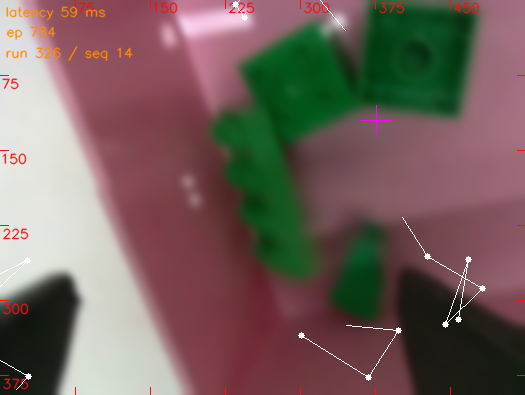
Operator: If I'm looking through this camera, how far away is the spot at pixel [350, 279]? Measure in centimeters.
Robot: 21.5
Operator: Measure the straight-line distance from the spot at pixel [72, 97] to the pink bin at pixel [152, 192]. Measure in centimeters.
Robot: 3.9
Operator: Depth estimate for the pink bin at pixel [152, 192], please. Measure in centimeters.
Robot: 18.0
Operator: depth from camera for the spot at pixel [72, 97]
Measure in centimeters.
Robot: 15.6
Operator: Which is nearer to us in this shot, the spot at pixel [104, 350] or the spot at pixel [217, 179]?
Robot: spot at pixel [217, 179]
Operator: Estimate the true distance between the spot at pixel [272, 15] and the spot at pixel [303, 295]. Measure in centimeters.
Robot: 11.2
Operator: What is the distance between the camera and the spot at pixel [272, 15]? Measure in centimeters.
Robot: 20.2
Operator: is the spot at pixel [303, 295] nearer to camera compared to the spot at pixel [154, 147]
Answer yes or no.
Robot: No
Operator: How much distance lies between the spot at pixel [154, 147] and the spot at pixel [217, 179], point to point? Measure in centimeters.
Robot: 3.7
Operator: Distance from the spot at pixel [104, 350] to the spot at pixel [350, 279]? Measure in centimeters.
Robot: 14.7
